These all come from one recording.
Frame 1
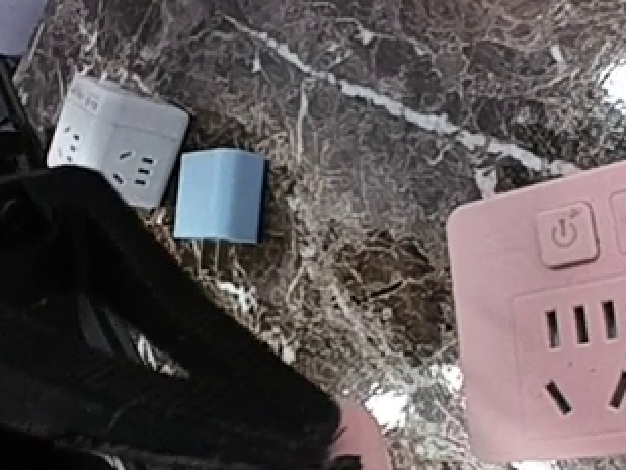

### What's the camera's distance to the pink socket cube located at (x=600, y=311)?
132 millimetres

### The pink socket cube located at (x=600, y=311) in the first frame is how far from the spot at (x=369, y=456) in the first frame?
66 millimetres

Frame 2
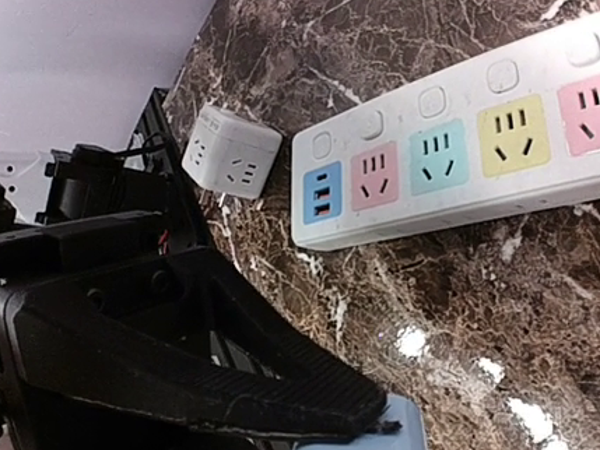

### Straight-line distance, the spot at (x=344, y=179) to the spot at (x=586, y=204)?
135 millimetres

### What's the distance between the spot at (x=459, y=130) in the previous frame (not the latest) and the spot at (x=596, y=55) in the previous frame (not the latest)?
61 millimetres

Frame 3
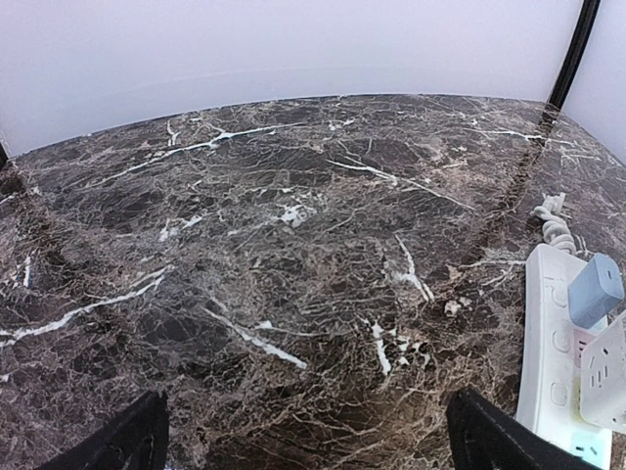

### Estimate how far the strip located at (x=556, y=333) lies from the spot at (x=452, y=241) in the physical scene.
130 millimetres

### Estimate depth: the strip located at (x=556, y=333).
191 millimetres

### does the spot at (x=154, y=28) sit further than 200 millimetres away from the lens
yes

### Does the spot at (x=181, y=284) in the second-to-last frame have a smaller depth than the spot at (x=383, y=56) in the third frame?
yes

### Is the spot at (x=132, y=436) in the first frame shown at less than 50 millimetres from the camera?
no

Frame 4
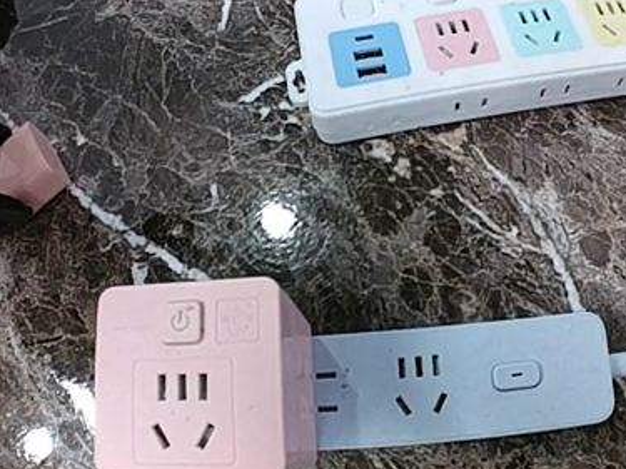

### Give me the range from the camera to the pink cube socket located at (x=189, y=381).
158 millimetres

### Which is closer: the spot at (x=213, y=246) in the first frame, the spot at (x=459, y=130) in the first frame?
the spot at (x=459, y=130) in the first frame

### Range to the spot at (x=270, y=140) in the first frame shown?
336 millimetres

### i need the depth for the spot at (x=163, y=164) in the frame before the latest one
354 millimetres

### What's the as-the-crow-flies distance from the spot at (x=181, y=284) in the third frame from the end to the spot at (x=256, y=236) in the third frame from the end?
267 millimetres

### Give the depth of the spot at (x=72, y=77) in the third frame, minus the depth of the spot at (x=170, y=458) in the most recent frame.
211 millimetres

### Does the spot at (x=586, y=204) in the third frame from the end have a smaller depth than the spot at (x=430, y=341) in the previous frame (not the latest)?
yes

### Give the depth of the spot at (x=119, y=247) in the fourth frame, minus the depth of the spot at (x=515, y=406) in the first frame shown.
136 millimetres

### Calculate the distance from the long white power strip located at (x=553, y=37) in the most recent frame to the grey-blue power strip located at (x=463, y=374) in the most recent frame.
161 millimetres

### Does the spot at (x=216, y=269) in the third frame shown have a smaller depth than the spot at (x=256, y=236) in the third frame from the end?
yes

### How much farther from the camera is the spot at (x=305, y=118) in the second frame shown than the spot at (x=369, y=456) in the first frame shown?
273 millimetres

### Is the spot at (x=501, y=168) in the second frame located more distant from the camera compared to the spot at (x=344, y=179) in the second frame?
no

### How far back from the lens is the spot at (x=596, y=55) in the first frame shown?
226 millimetres

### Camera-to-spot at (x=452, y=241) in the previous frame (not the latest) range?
292 millimetres

